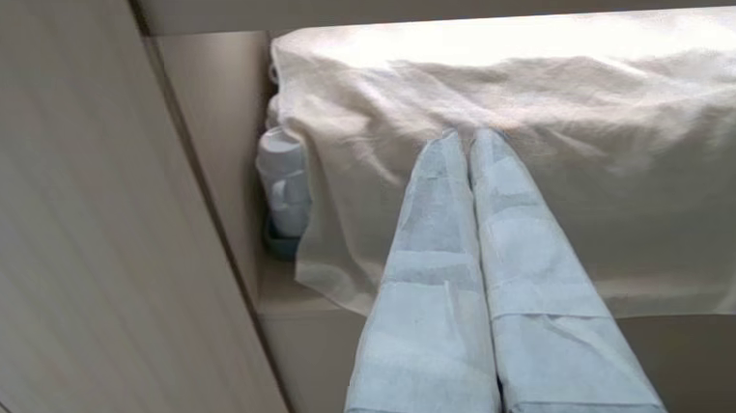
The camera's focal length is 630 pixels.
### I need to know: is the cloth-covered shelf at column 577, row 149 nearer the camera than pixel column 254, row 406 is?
Yes.

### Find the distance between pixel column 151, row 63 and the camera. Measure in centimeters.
It's about 52.5 cm away.

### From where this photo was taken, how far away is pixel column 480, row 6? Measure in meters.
It's 0.491 m away.

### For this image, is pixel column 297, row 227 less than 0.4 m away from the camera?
No.

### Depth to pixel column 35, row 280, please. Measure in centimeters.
Estimated at 73.9 cm.

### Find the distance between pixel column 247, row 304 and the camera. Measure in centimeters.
I'd estimate 77.3 cm.

